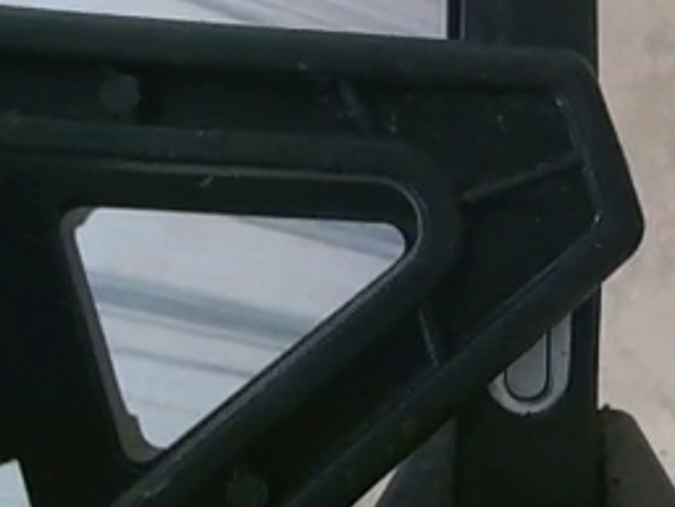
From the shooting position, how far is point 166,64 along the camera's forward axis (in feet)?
0.294

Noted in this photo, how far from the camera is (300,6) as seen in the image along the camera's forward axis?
0.615 m

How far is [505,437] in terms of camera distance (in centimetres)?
7.8

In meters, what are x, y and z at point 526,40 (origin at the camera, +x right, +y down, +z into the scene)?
(0.014, -0.016, 0.075)

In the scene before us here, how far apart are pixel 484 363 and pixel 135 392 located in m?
0.608

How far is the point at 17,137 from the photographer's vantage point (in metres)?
0.092

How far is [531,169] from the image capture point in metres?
0.075

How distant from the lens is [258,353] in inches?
26.56

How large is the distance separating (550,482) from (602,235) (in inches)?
0.74

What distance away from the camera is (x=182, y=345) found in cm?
66.4

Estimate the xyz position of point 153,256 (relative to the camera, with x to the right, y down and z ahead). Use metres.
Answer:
(-0.106, 0.000, 0.643)

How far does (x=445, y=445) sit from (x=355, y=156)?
0.078 ft

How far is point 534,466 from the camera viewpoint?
7.8 centimetres

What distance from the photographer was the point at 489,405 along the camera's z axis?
0.078m

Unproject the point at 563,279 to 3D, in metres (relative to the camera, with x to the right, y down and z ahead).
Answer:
(0.017, 0.002, 0.075)
